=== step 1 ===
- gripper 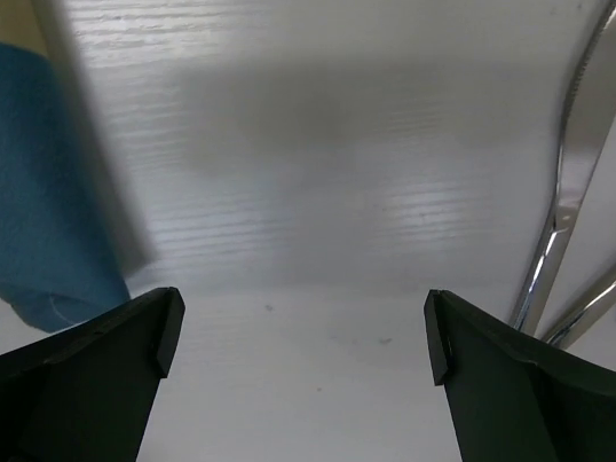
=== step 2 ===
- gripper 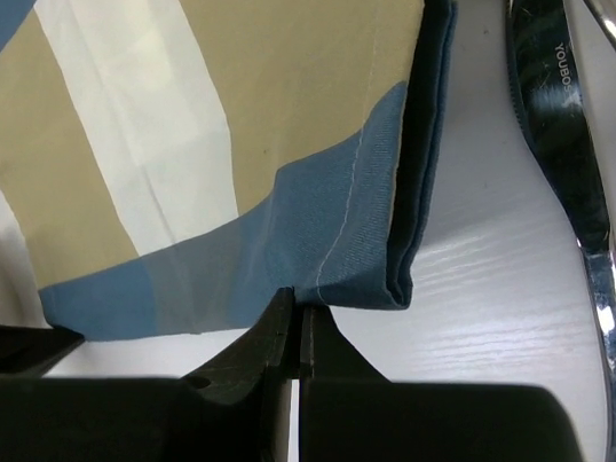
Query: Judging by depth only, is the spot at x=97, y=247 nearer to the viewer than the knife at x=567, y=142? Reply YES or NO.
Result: NO.
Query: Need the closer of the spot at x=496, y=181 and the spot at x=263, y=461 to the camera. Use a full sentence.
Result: Checking the spot at x=496, y=181 against the spot at x=263, y=461, the one with less depth is the spot at x=263, y=461.
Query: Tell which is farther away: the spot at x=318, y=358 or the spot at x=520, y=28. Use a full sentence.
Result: For the spot at x=318, y=358 versus the spot at x=520, y=28, the deeper object is the spot at x=520, y=28.
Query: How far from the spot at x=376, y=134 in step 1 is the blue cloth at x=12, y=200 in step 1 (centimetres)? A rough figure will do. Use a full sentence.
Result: The vector from the blue cloth at x=12, y=200 in step 1 to the spot at x=376, y=134 in step 1 has a length of 14 centimetres.
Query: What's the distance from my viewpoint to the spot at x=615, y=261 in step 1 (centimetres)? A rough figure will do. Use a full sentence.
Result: Measured from the camera, the spot at x=615, y=261 in step 1 is 22 centimetres away.
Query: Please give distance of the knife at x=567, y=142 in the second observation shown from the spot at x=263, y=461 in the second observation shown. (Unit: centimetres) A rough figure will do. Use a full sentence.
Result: The vector from the knife at x=567, y=142 in the second observation shown to the spot at x=263, y=461 in the second observation shown has a length of 15 centimetres.
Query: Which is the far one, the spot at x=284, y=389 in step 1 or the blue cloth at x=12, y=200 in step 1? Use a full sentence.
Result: Between the spot at x=284, y=389 in step 1 and the blue cloth at x=12, y=200 in step 1, the one lying at greater depth is the spot at x=284, y=389 in step 1.
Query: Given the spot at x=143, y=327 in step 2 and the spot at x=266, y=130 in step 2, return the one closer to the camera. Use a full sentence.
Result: Looking at the spot at x=143, y=327 in step 2 and the spot at x=266, y=130 in step 2, what sits nearer the lens is the spot at x=266, y=130 in step 2.
